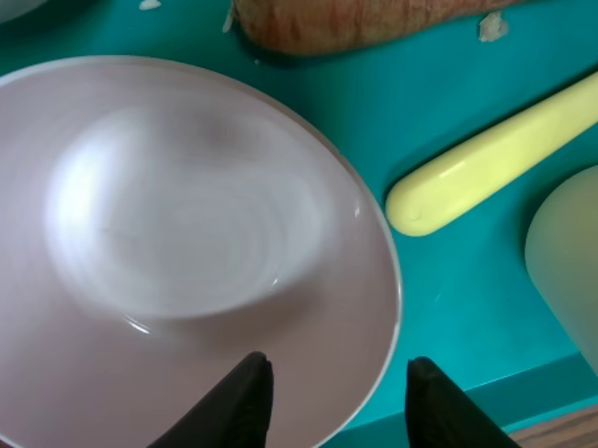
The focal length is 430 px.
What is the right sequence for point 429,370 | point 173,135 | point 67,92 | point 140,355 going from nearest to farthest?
point 429,370
point 67,92
point 173,135
point 140,355

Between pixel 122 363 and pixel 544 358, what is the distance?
164 millimetres

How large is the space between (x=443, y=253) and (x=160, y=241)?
0.321 ft

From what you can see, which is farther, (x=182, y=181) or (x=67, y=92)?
(x=182, y=181)

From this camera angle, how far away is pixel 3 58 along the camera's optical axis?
0.431ft

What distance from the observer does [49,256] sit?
0.435 feet

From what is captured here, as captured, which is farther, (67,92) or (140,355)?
(140,355)

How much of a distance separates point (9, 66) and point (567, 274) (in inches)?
6.92

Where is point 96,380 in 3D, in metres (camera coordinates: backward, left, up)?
(-0.136, 0.062, -0.048)

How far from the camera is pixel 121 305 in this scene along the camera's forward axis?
146 millimetres

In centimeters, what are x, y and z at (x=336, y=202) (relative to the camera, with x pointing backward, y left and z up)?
(-12.6, -1.1, 0.6)

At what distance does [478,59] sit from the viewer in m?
0.127

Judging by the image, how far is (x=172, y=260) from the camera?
0.465ft

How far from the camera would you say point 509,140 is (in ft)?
0.413

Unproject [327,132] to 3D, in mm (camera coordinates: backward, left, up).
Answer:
(-136, -9, 29)

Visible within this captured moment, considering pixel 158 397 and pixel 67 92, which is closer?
pixel 67 92

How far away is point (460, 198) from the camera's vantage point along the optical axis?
0.134 metres

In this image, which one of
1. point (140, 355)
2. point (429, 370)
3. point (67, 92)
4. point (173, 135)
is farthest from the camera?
point (140, 355)

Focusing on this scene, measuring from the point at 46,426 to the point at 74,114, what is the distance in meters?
0.087

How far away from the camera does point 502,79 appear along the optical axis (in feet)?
0.421

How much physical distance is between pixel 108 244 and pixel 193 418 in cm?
8.8

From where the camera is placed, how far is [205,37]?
127 mm

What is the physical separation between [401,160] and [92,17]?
10.1 centimetres
